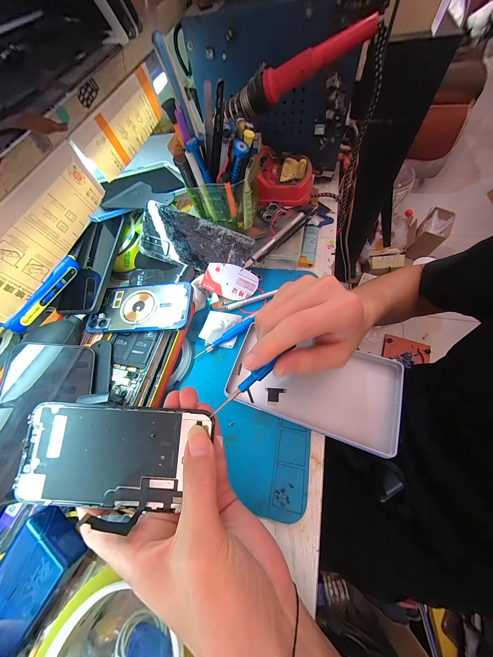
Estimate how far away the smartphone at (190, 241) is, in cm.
30.4
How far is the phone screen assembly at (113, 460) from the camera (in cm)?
15.9
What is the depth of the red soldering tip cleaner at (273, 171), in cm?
35.1
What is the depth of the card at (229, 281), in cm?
31.0
